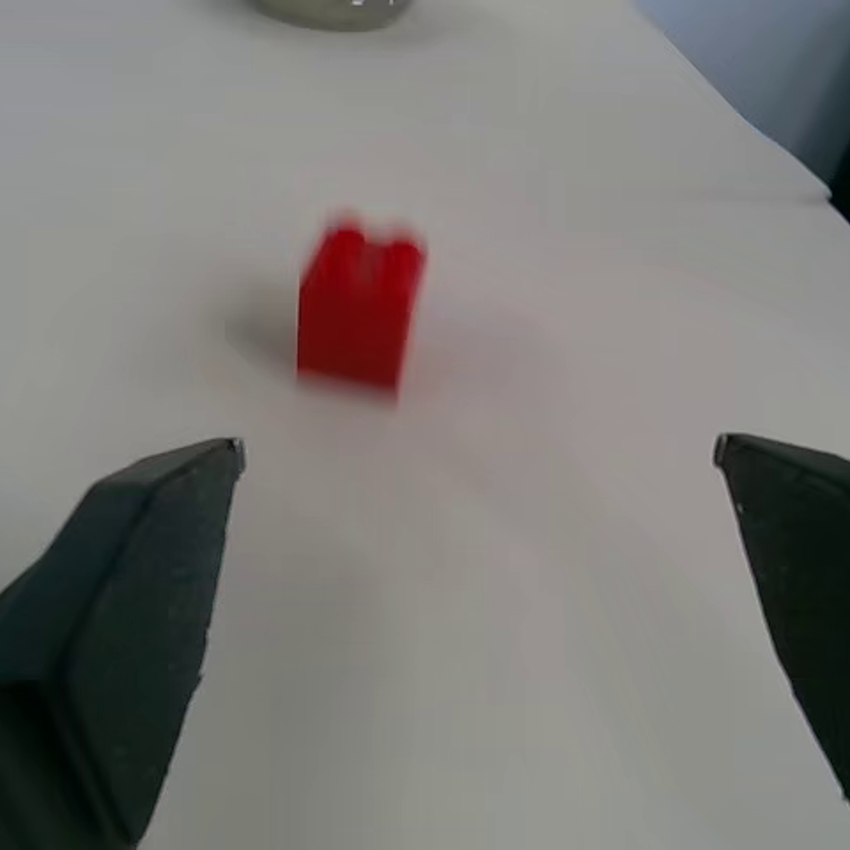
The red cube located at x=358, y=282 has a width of 3.2 centimeters.
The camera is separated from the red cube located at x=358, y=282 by 19.6 centimeters.
